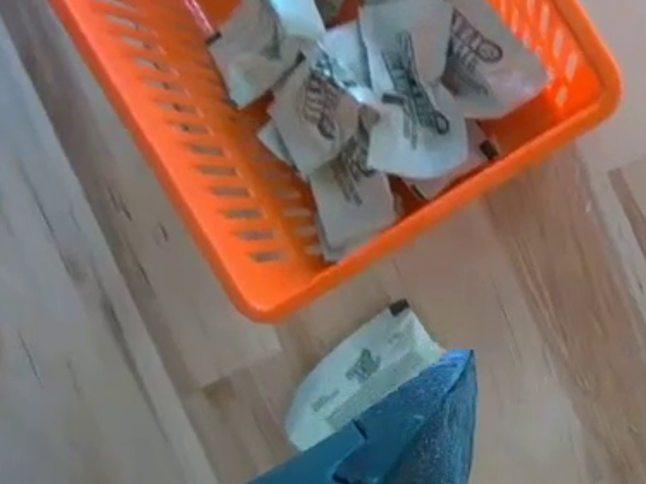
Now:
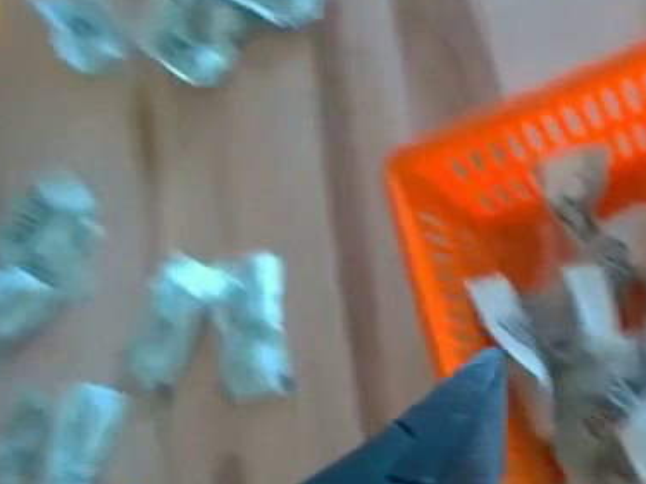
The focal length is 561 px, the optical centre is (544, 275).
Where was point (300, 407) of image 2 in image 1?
[18, 212]
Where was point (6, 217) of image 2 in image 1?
out of view
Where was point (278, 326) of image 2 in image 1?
out of view
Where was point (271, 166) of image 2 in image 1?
out of view
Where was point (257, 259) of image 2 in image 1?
out of view
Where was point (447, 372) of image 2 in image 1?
[102, 63]
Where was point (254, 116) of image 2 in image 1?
out of view
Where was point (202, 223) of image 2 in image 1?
out of view
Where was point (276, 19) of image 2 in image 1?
out of view
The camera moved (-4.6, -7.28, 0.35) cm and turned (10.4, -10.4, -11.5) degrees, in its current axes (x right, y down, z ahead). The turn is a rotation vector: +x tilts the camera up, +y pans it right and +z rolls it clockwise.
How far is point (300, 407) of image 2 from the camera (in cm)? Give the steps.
In image 1: (18, 212)
Lens distortion: too large to triangulate
Estimated depth ~ 23.4 cm
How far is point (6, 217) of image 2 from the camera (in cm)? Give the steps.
In image 1: out of view, so can't triangulate
Estimated depth ~ 28.7 cm
